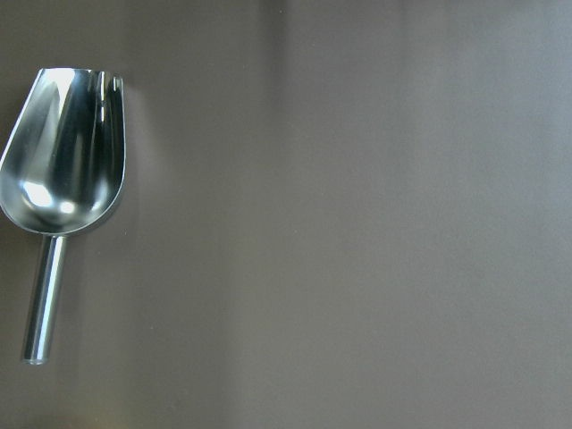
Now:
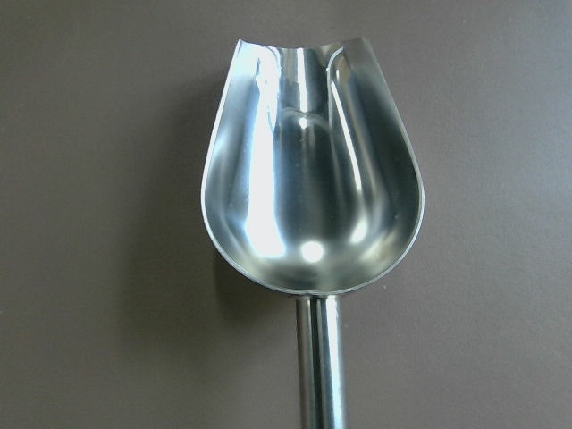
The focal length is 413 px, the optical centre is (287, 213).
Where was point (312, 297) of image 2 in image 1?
[46, 234]
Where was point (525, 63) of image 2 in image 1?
[247, 99]
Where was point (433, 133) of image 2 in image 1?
[174, 140]
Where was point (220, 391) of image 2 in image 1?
[21, 279]
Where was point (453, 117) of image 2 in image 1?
[190, 131]
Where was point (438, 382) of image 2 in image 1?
[146, 290]
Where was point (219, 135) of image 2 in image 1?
[17, 131]
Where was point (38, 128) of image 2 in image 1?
out of view
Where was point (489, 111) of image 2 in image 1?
[214, 130]
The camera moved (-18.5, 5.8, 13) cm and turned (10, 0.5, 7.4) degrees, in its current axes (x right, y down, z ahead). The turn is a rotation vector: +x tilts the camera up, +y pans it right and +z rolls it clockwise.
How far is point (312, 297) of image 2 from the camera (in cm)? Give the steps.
In image 1: (46, 234)
Lens distortion: small
Corrected for the turn = (46, 234) rotated by (-10, -0.5, -7.4) degrees = (43, 340)
Shift in x = 43 - 312 = -269 px
Pixels from centre = 43 - 287 = -244 px
Depth = (focal length · move right - pixels from centre · move ahead) / shift = (413 · (-18.5) - (-244) · 13) / (-269) = (-7640.5 - (-3172)) / (-269) = -4468.5 / (-269) = 16.6 cm
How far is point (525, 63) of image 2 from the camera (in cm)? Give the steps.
In image 1: (247, 99)
Lens distortion: small
Corrected for the turn = (247, 99) rotated by (-10, -0.5, -7.4) degrees = (235, 180)
Shift in x = 235 - 525 = -290 px
Pixels from centre = 235 - 287 = -52 px
Depth = (focal length · move right - pixels from centre · move ahead) / shift = (413 · (-18.5) - (-52) · 13) / (-290) = (-7640.5 - (-676)) / (-290) = -6964.5 / (-290) = 24.0 cm
